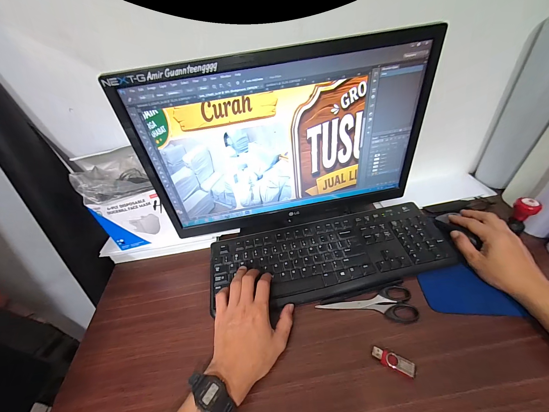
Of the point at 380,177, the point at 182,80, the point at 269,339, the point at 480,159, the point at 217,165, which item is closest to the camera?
the point at 182,80

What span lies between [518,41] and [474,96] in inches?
3.99

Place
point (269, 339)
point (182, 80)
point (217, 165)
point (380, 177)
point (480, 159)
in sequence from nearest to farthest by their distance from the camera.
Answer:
1. point (182, 80)
2. point (269, 339)
3. point (217, 165)
4. point (380, 177)
5. point (480, 159)

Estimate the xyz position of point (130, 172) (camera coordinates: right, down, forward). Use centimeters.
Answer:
(-26.1, -6.0, 42.1)

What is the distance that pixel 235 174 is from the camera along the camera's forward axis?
1.232 feet

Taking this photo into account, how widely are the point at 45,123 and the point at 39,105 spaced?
28 mm

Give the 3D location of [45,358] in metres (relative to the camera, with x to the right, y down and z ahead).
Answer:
(-0.817, 0.542, 0.825)

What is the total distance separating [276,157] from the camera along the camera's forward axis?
36.8cm

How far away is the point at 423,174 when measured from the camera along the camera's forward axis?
0.62 meters

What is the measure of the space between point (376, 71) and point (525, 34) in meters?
0.34

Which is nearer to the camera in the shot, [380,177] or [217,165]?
[217,165]

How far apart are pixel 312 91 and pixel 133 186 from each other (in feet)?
1.01

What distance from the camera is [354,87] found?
322 millimetres

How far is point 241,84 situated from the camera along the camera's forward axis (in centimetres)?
30.0

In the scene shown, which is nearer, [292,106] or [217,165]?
[292,106]

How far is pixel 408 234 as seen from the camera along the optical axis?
1.461 ft

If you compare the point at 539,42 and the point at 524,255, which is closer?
the point at 524,255

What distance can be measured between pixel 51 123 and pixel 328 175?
0.49 meters

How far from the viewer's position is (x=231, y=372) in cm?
29.0

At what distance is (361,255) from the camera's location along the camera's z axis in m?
0.42

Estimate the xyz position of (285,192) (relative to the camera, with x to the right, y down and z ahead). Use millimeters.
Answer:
(19, -24, 410)

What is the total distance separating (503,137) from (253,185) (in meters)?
0.56

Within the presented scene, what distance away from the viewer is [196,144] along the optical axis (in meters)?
0.34
